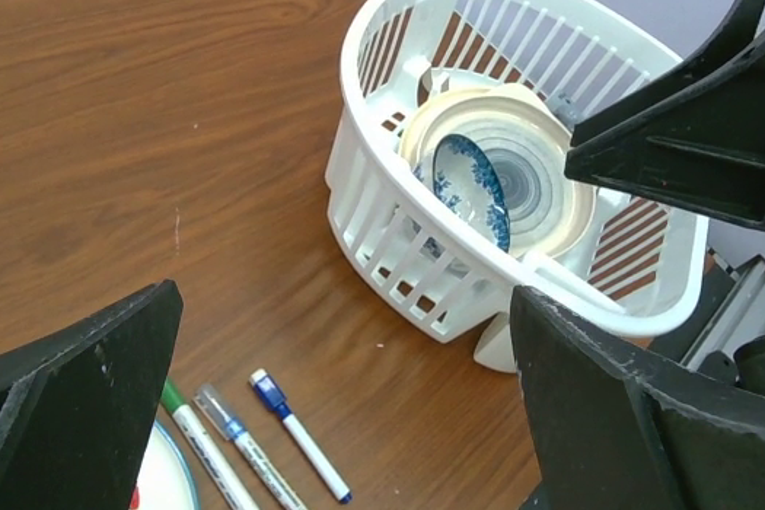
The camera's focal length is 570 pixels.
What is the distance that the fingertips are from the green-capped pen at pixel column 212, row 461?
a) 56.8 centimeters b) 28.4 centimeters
b) 28.4 centimeters
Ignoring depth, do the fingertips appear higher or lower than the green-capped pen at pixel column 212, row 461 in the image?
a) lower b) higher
b) higher
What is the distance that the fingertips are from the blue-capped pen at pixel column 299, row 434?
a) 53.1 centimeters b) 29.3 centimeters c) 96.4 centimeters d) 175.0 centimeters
b) 29.3 centimeters
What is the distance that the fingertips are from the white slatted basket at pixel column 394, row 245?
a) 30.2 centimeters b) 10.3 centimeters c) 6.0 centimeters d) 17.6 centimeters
a) 30.2 centimeters
